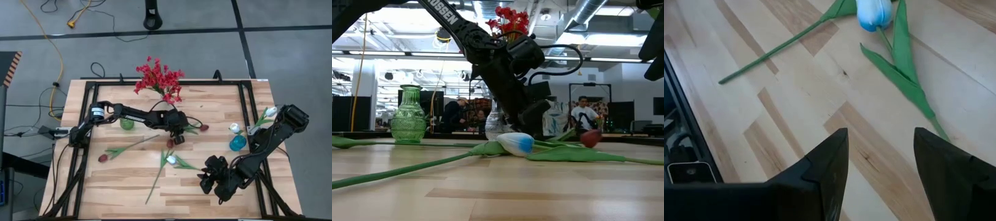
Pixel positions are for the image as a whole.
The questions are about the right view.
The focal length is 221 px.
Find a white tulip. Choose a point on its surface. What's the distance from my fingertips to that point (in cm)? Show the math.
Where the fingertips would meet: pixel (883, 137), depth ≈ 10.9 cm
White tulip: pixel (874, 8), depth ≈ 21.8 cm
Ahead = object depth - fingertip depth = 21.8 - 10.9 = 10.9 cm
Right of the fingertips ≈ 0.2 cm
Down from the fingertips ≈ -10.9 cm
Distance = √(ahead² + right² + down²) = √(10.9² + 0.2² + (-10.9)²) = 15.4 cm
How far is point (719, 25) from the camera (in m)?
0.36
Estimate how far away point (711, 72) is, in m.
0.33
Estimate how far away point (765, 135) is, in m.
0.26
